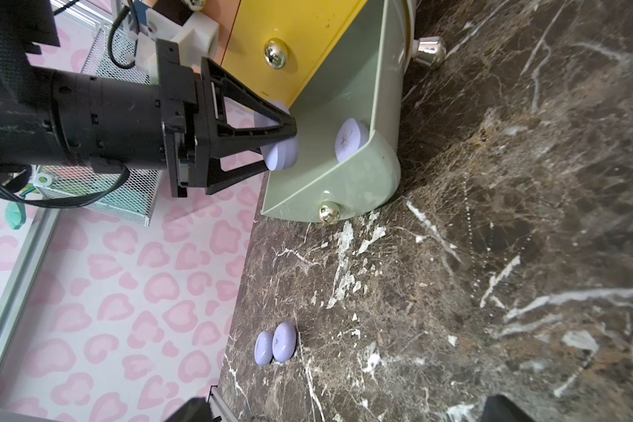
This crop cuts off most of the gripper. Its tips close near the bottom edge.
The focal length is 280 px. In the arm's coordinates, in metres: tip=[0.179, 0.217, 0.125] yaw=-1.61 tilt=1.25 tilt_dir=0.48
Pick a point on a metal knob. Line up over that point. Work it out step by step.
Metal knob: pixel (276, 52)
Spot straight below the gripper: (525, 418)
Offset right in the picture ~ -0.064 m
Offset up in the picture ~ 0.268 m
Picture right, in the arm's axes = (cos(yaw), sin(yaw)) = (cos(-1.61), sin(-1.61)) = (-0.039, -0.999)
Picture up, in the arm's axes = (-sin(yaw), cos(yaw)) = (0.999, -0.039)
Move = offset right * picture right + offset up * picture up = -0.064 * (-0.039, -0.999) + 0.268 * (0.999, -0.039) = (0.270, 0.053) m
Target = tip + move = (0.179, 0.217) + (0.270, 0.053) = (0.449, 0.270) m
Distance to move = sqrt(0.270**2 + 0.053**2) = 0.275 m
Already lined up (within 0.02 m)? 0.275 >= 0.02, so no
